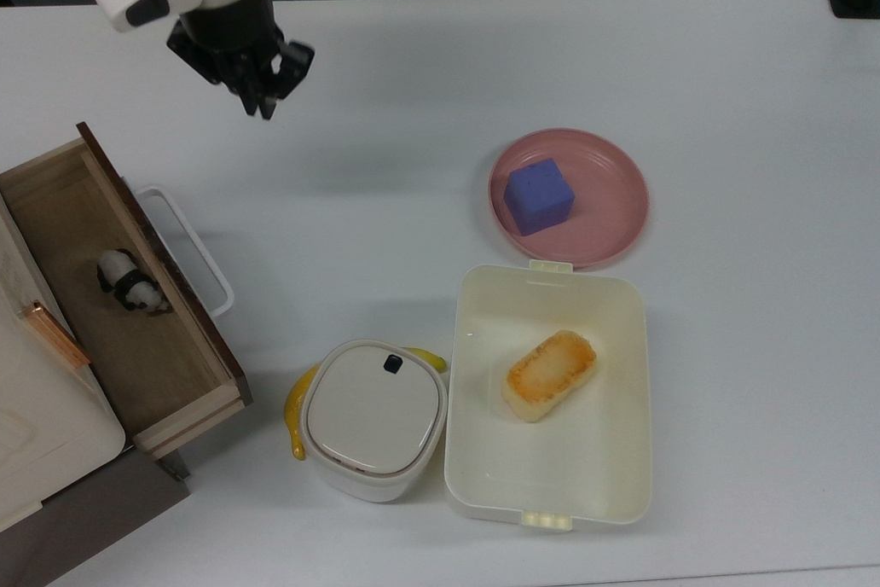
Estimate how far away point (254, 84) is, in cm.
67.3
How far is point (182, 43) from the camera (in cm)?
66.5
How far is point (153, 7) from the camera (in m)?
0.54
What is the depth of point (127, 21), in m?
0.54
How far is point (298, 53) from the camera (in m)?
0.65
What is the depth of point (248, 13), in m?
0.58
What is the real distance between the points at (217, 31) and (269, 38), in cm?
5.0
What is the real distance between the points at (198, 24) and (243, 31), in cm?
3.4
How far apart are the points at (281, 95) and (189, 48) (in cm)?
8.8
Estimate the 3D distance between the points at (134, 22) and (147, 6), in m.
0.02
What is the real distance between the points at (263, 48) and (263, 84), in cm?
5.6
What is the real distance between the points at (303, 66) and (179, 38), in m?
0.12
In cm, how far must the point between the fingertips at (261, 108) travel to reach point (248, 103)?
2.1
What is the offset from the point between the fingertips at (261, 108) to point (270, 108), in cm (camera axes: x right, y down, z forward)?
1.2, 0.4, -2.0
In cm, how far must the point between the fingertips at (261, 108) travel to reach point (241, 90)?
3.8
